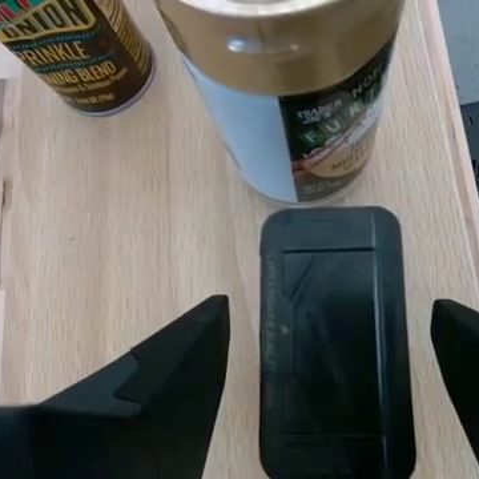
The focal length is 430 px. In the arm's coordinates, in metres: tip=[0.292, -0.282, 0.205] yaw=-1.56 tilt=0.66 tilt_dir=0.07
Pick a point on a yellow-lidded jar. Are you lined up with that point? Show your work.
Yellow-lidded jar: pixel (83, 53)
Going straight down, the gripper lands at: (333, 315)
Gap right in the picture: about -0.094 m
Gap up in the picture: about 0.107 m
Picture right, in the arm's axes = (cos(yaw), sin(yaw)) = (cos(-1.56), sin(-1.56)) = (0.011, -1.000)
Picture up, in the arm's axes = (-sin(yaw), cos(yaw)) = (1.000, 0.011)
Move = gap right * picture right + gap up * picture up = -0.094 * (0.011, -1.000) + 0.107 * (1.000, 0.011) = (0.106, 0.095) m
Goal = tip + move = (0.292, -0.282) + (0.106, 0.095) = (0.398, -0.187) m
Distance to move = sqrt(0.106^2 + 0.095^2) = 0.142 m
Lined up (within 0.02 m)? 0.142 >= 0.02, so no
